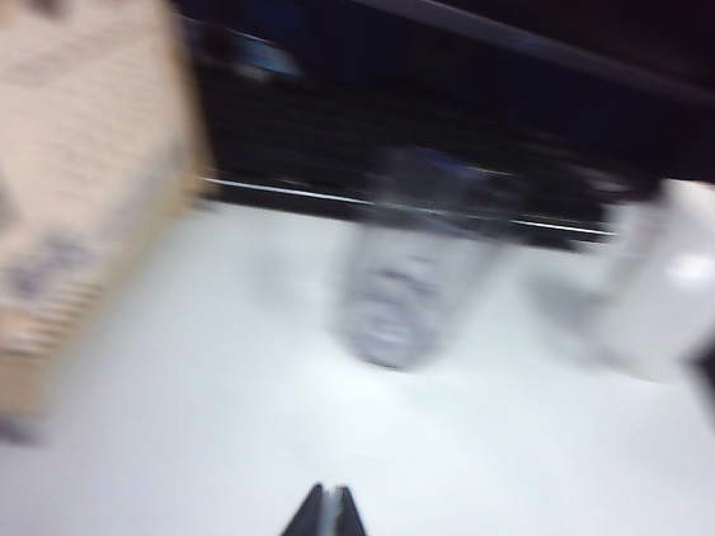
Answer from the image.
> What's the distance from my viewpoint to the surface at x=608, y=334 (inches)?
15.8in
> The surface at x=407, y=363 is it farther from camera than the surface at x=325, y=70? True or false?
false
> Which is farther out, the surface at x=422, y=523 or the surface at x=161, y=278?
the surface at x=161, y=278
